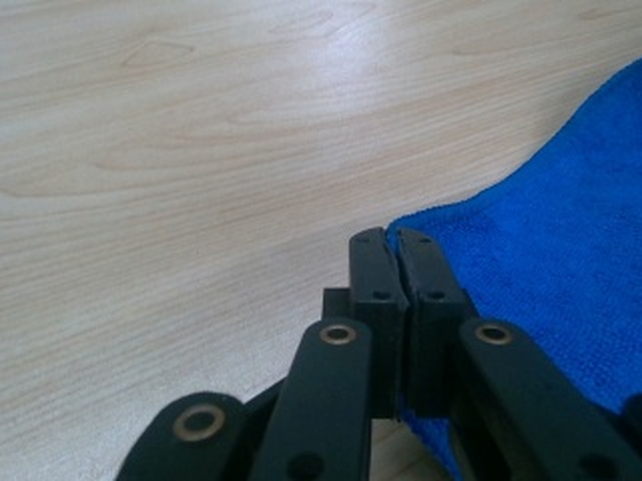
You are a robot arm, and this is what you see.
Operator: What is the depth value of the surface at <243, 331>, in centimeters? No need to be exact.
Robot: 14
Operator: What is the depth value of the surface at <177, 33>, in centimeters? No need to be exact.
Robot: 21
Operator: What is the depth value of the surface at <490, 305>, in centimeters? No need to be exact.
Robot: 13
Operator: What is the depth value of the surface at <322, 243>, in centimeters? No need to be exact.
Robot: 15
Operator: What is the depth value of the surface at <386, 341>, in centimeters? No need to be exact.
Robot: 8
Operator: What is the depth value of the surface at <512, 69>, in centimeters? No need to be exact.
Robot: 21
